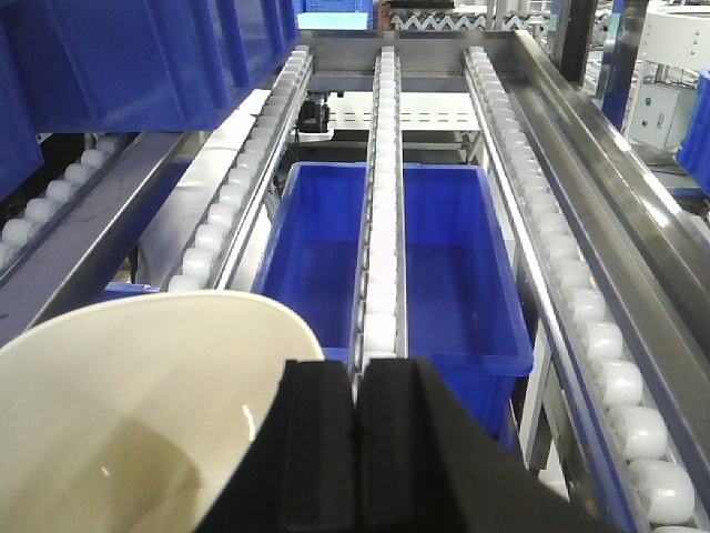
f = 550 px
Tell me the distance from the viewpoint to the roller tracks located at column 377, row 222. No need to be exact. The roller tracks located at column 377, row 222 is at a depth of 0.49 meters.
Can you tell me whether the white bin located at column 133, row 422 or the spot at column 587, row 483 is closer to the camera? The white bin located at column 133, row 422 and the spot at column 587, row 483 differ in depth, and the closer of them is the white bin located at column 133, row 422.
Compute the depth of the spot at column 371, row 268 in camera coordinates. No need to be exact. The estimated depth of the spot at column 371, row 268 from the camera is 0.44 meters.
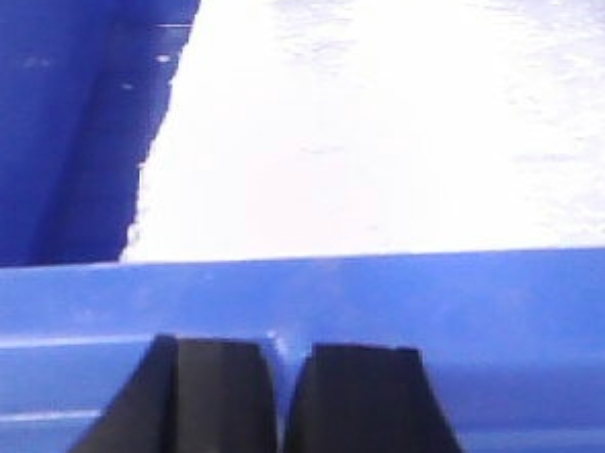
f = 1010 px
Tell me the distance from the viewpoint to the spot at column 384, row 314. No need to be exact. The spot at column 384, row 314 is at a depth of 0.11 meters.
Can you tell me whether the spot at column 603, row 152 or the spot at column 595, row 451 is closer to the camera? The spot at column 603, row 152 and the spot at column 595, row 451 differ in depth, and the closer of them is the spot at column 595, row 451.
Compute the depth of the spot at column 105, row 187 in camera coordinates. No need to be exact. The estimated depth of the spot at column 105, row 187 from the camera is 0.44 meters.
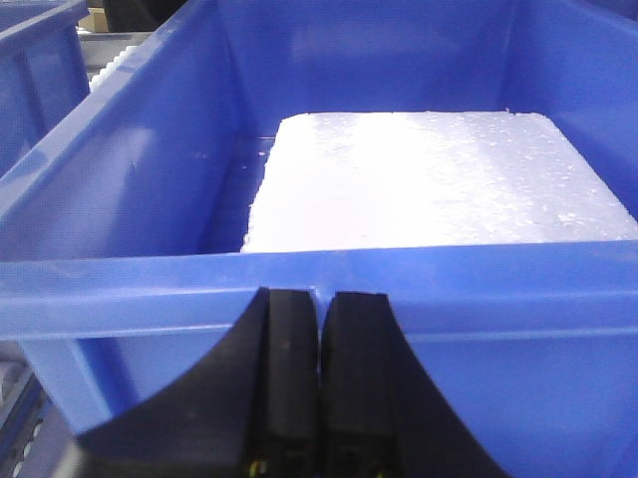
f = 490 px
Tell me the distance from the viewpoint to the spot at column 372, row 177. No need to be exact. The spot at column 372, row 177 is at a depth of 0.37 meters.
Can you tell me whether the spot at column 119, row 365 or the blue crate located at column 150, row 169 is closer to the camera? The spot at column 119, row 365 and the blue crate located at column 150, row 169 differ in depth, and the closer of them is the spot at column 119, row 365.
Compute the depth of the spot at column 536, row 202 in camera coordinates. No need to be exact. The estimated depth of the spot at column 536, row 202 from the camera is 0.33 meters.
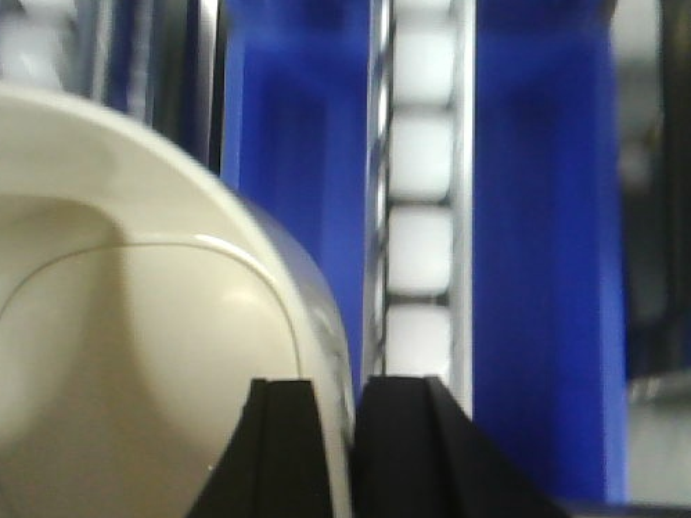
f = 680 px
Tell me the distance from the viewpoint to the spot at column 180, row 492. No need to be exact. The spot at column 180, row 492 is at a depth of 0.16 meters.
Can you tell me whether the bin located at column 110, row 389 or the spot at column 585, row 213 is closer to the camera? The bin located at column 110, row 389 and the spot at column 585, row 213 differ in depth, and the closer of them is the bin located at column 110, row 389.
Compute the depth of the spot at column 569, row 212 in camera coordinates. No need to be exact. The estimated depth of the spot at column 569, row 212 from the camera is 0.71 meters.
